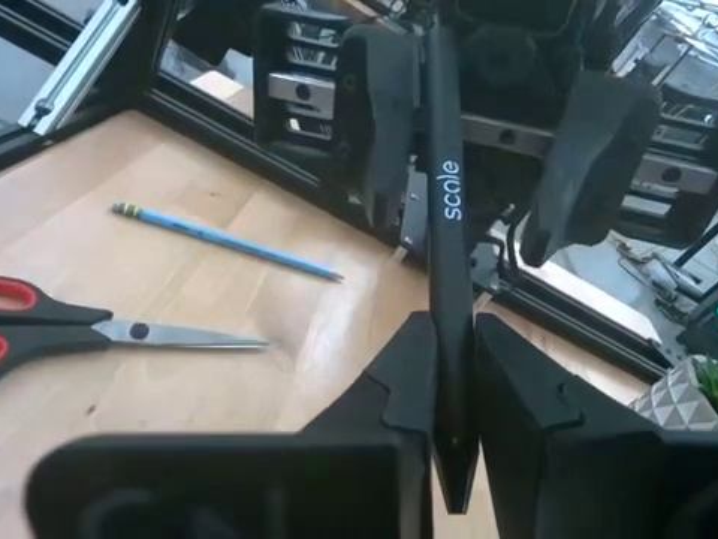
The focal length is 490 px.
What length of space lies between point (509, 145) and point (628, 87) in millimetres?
44

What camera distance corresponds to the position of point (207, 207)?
420mm

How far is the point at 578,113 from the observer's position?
0.480 ft

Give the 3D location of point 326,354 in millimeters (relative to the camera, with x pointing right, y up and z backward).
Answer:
(-23, -62, -360)

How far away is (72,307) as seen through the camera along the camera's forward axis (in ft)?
0.93

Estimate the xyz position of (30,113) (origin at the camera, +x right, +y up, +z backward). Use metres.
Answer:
(-0.249, 0.119, -0.388)

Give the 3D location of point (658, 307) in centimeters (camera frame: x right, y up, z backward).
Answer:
(220.5, -28.1, -336.0)

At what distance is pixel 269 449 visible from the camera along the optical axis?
0.04m

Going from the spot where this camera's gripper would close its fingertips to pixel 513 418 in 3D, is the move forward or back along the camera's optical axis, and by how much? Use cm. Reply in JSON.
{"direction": "back", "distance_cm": 4.0}

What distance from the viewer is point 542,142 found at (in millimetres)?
171

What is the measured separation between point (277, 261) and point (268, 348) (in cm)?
9.3

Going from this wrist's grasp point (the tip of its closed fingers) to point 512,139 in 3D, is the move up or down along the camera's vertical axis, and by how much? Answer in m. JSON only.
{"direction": "up", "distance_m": 0.066}

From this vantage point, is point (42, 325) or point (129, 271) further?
point (129, 271)

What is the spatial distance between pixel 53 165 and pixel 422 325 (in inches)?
14.70

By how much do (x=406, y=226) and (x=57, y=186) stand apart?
0.30 m

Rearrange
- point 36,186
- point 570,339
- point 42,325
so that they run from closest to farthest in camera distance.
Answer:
point 42,325 → point 36,186 → point 570,339

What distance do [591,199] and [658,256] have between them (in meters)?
4.55

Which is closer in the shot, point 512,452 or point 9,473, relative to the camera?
point 512,452

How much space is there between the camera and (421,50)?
15.2 centimetres

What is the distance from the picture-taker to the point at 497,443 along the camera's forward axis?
0.08 meters

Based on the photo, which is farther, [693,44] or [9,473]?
[693,44]

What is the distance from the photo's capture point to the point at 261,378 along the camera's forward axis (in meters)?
0.32

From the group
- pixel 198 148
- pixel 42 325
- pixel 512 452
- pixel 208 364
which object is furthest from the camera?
pixel 198 148

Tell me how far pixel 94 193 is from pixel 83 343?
0.14 metres

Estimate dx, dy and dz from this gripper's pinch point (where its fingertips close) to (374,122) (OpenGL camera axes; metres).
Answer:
(-0.016, 0.061, -0.033)

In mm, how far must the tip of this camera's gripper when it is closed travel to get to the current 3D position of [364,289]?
332

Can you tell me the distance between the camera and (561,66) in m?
0.17
